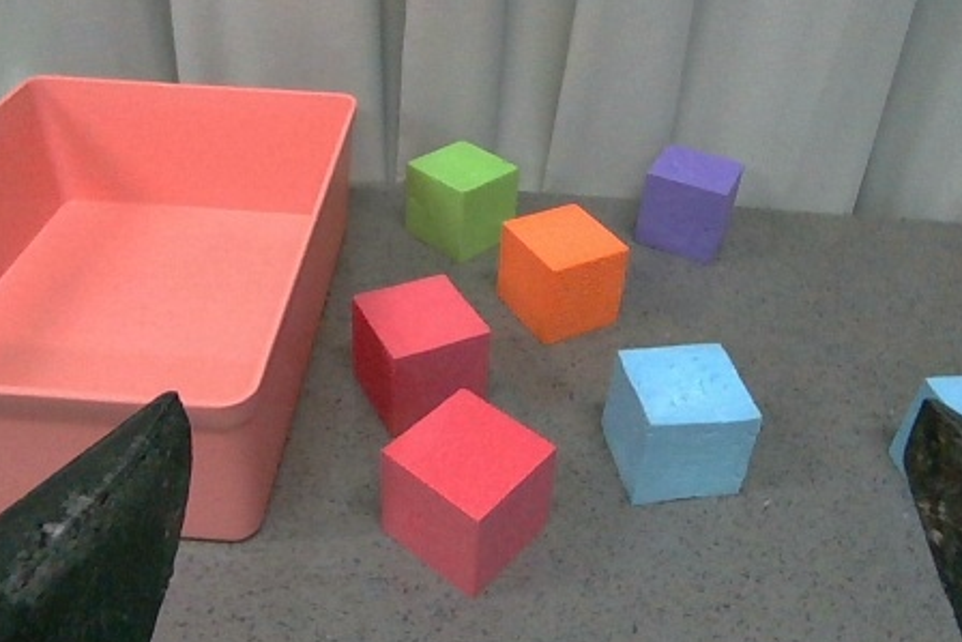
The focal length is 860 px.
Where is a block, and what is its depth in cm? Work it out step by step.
Pixel: (467, 473)
Endpoints: (415, 552), (515, 421)
Size in the image = √((515 - 415)² + (552 - 421)²) = 165 px
True size ≈ 7.9 cm
Depth = focal length · true size / size in the image = 860 · 7.9 / 165 = 41.2 cm
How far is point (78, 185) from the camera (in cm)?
66.6
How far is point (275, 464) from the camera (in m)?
0.440
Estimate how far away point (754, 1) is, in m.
0.636
